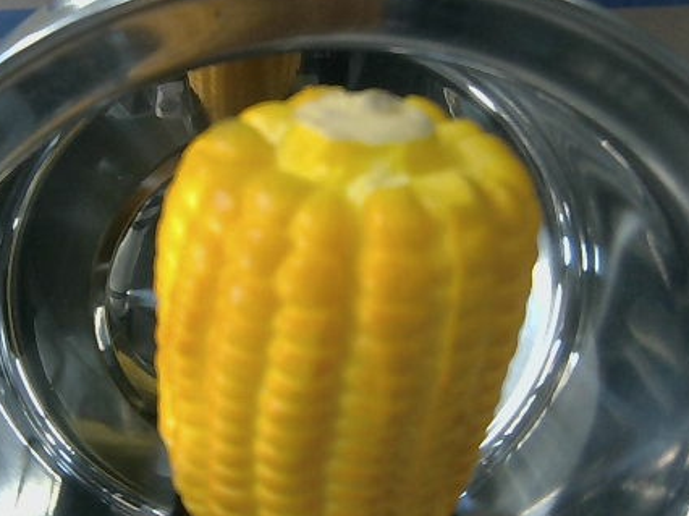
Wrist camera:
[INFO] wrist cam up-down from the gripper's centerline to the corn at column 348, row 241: up: 60 millimetres
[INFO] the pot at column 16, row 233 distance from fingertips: 119 millimetres
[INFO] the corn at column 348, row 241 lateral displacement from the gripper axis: right: 2 millimetres
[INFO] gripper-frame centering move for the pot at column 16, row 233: left: 81 millimetres; up: 43 millimetres
